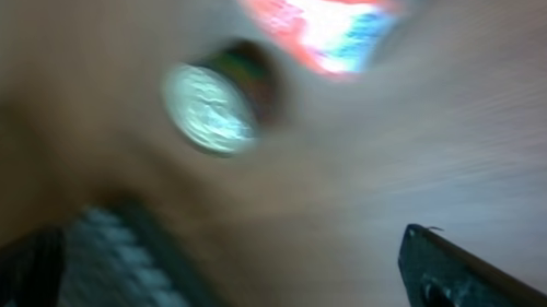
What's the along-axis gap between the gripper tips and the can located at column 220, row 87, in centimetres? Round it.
15
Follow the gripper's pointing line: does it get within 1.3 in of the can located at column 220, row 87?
Yes.
